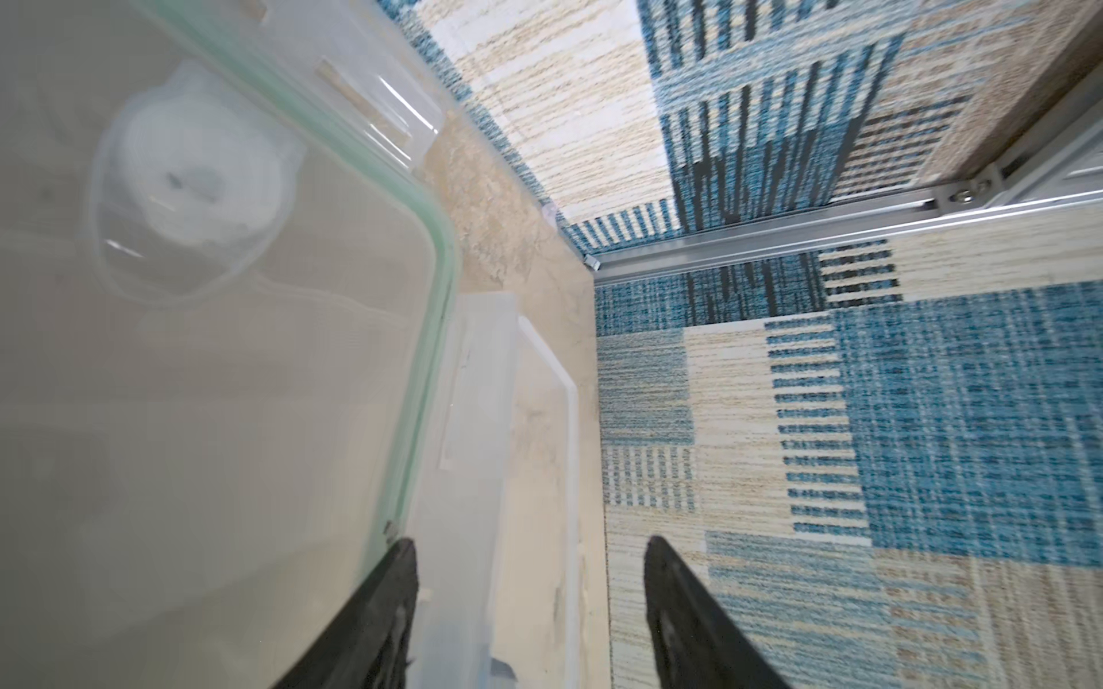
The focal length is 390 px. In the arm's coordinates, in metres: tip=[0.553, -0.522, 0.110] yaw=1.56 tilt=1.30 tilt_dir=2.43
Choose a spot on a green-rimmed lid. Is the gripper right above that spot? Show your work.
Green-rimmed lid: at (209, 359)
Spot straight below the gripper: (321, 539)
Offset right in the picture ~ -0.044 m
Offset up in the picture ~ 0.044 m
Picture right, in the arm's axes = (cos(yaw), sin(yaw)) = (cos(1.56), sin(1.56)) = (0.011, 1.000)
Picture up, in the arm's axes = (-sin(yaw), cos(yaw)) = (-1.000, 0.011)
Move = offset right * picture right + offset up * picture up = -0.044 * (0.011, 1.000) + 0.044 * (-1.000, 0.011) = (-0.044, -0.044) m
Target = tip + move = (0.553, -0.522) + (-0.044, -0.044) = (0.509, -0.566) m
Length of the move = sqrt((-0.044)**2 + (-0.044)**2) = 0.062 m
Lined up (within 0.02 m)? 0.062 >= 0.02, so no
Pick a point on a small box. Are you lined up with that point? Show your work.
Small box: at (537, 476)
Spot straight below the gripper: (321, 539)
Offset right in the picture ~ 0.172 m
Offset up in the picture ~ 0.022 m
Picture right, in the arm's axes = (cos(yaw), sin(yaw)) = (cos(1.56), sin(1.56)) = (0.011, 1.000)
Picture up, in the arm's axes = (-sin(yaw), cos(yaw)) = (-1.000, 0.011)
Move = offset right * picture right + offset up * picture up = 0.172 * (0.011, 1.000) + 0.022 * (-1.000, 0.011) = (-0.020, 0.172) m
Target = tip + move = (0.553, -0.522) + (-0.020, 0.172) = (0.533, -0.350) m
Length of the move = sqrt((-0.020)**2 + 0.172**2) = 0.173 m
Lined up (within 0.02 m)? 0.173 >= 0.02, so no
